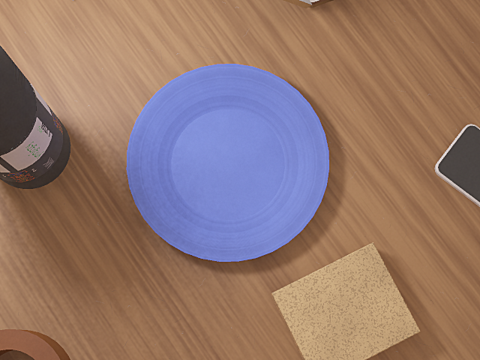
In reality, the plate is 21.0 centimetres wide.
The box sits 82.1 centimetres from the camera.
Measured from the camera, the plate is 87.5 centimetres away.
